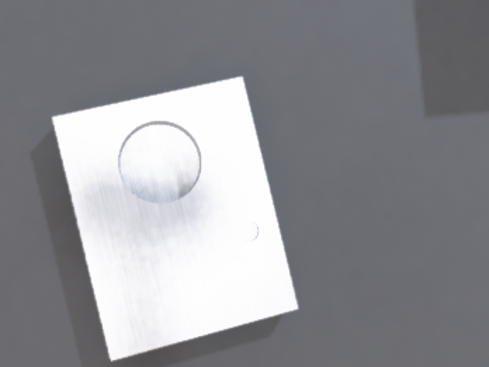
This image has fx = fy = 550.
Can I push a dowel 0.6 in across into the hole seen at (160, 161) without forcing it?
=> Yes.
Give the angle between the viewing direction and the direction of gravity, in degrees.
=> Approx. 10 deg.
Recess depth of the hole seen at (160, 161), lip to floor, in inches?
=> Approx. 0.5 in.
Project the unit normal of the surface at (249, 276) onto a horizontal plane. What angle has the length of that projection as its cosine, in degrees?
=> Approx. 90 deg.
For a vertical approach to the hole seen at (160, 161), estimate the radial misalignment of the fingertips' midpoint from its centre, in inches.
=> Approx. 3.8 in.
